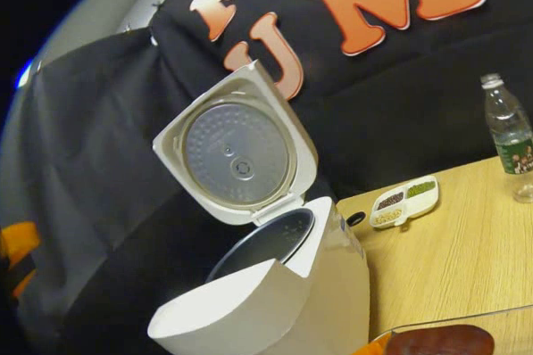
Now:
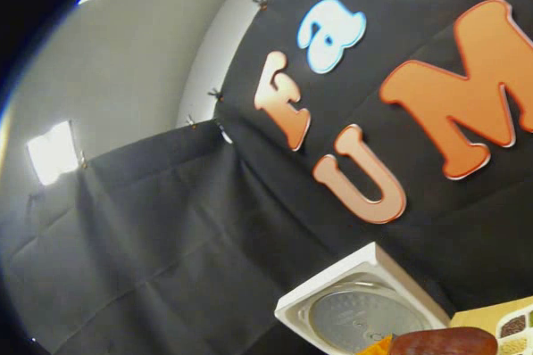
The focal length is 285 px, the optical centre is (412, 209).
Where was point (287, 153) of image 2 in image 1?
[205, 46]
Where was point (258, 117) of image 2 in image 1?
[189, 18]
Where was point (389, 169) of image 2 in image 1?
[293, 49]
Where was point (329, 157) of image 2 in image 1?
[242, 43]
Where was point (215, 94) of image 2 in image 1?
[157, 5]
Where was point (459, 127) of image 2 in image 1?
[362, 12]
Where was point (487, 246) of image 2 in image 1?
[373, 122]
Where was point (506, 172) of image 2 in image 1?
[398, 51]
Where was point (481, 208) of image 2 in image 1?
[371, 84]
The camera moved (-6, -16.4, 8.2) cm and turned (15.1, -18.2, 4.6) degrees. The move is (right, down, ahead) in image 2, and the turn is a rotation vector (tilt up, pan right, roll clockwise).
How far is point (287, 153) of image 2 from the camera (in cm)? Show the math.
In image 1: (205, 46)
Lens distortion: too large to triangulate
Depth by eye ≈ 82.1 cm
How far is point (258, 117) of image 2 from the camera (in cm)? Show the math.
In image 1: (189, 18)
Lens distortion: too large to triangulate
Depth by eye ≈ 79.2 cm
